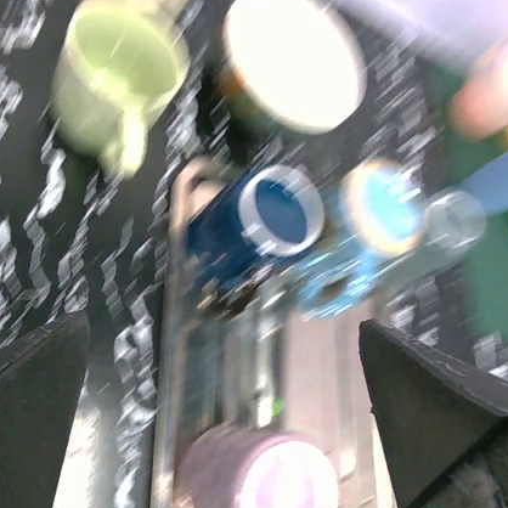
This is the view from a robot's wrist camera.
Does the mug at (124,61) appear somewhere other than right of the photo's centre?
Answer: yes
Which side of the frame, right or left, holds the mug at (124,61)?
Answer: left
